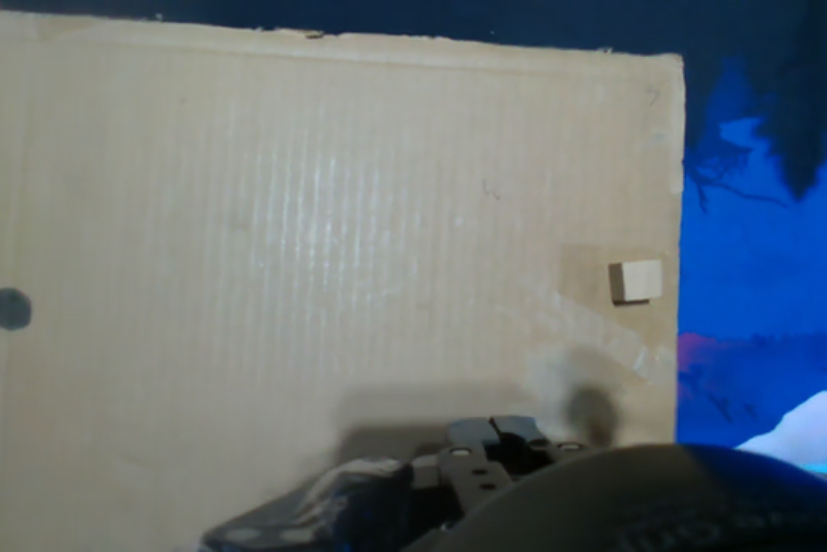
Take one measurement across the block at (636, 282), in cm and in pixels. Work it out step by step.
Actual size: about 2.0 cm
Edges: (634, 261), (638, 300)
Size in pixels = sqrt((638 - 634)^2 + (300 - 261)^2) = 39 px
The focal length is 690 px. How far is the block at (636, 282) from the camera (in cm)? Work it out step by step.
Depth = focal length * actual size / size in pixels = 690 * 2.0 / 39 = 35.4 cm
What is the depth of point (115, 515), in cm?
35.7
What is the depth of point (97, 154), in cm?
36.6
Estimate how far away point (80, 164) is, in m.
0.365
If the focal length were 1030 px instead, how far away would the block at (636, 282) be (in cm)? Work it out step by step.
Depth = focal length * actual size / size in pixels = 1030 * 2.0 / 39 = 52.8 cm
